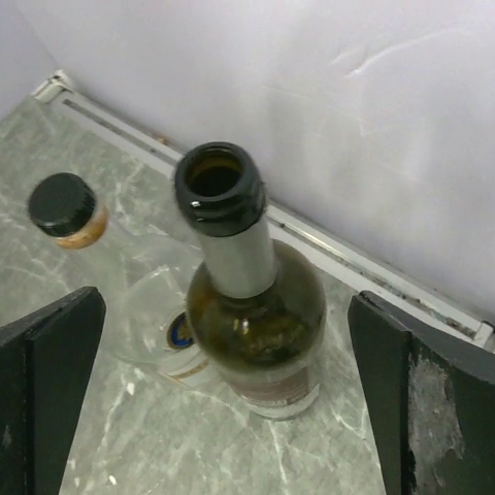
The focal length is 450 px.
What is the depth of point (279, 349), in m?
0.20
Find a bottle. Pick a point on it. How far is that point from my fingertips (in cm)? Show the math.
Where the fingertips would meet: pixel (225, 301), depth ~ 14.9 cm
Bottle: pixel (255, 294), depth ~ 19.1 cm
Ahead = object depth - fingertip depth = 19.1 - 14.9 = 4.2 cm
Right of the fingertips ~ 1.1 cm
Down from the fingertips ~ 0.2 cm
Distance = sqrt(ahead**2 + right**2 + down**2) = sqrt(4.2**2 + 1.1**2 + 0.2**2) = 4.3 cm
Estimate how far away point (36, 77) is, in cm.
60.6
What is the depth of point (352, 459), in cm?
35.7
